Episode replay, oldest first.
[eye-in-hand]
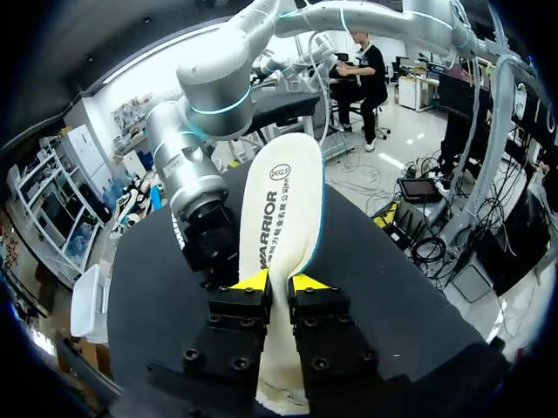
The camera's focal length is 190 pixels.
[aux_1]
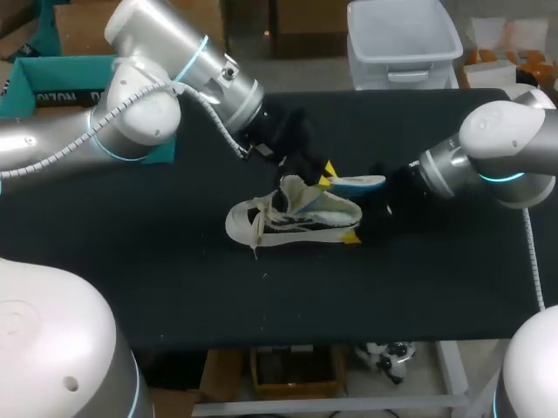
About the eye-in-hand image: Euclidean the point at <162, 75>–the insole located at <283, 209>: 467.6 centimeters
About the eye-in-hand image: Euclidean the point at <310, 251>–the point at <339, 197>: 29.0 centimeters
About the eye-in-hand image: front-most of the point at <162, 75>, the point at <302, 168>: The point at <302, 168>
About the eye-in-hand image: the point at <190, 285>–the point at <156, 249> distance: 18.8 centimeters
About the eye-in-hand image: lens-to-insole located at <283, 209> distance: 13.2 centimeters
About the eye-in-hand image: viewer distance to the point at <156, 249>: 39.8 centimeters
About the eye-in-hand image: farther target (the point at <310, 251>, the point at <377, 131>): The point at <377, 131>
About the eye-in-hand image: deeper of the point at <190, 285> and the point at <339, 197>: The point at <339, 197>
